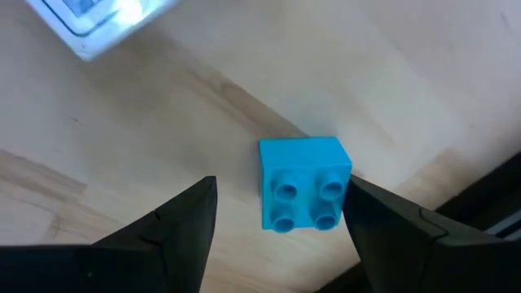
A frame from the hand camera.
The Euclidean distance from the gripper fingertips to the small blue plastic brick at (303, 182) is 1 cm.
